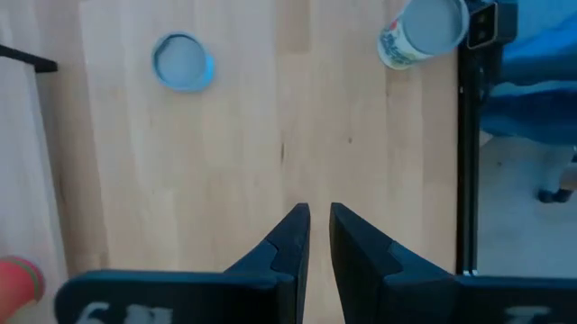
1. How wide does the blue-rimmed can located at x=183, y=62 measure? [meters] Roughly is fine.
Approx. 0.07 meters.
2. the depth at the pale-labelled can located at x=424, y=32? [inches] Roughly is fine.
Approx. 12 inches.
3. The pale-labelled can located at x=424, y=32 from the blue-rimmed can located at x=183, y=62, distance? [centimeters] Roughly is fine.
Approx. 27 centimeters.
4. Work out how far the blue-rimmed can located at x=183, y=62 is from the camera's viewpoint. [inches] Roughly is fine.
Approx. 13 inches.
